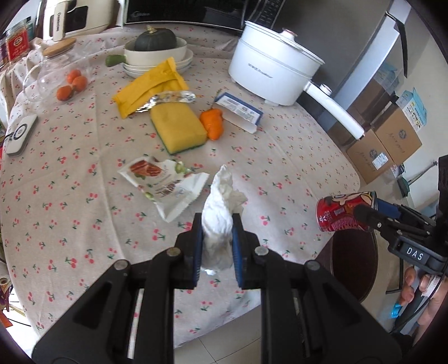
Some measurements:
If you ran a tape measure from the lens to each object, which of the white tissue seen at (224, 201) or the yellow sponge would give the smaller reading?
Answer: the white tissue
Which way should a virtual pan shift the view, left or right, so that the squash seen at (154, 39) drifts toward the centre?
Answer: left
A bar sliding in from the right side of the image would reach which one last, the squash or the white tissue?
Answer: the squash
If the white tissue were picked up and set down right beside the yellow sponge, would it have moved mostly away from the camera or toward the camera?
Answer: away from the camera
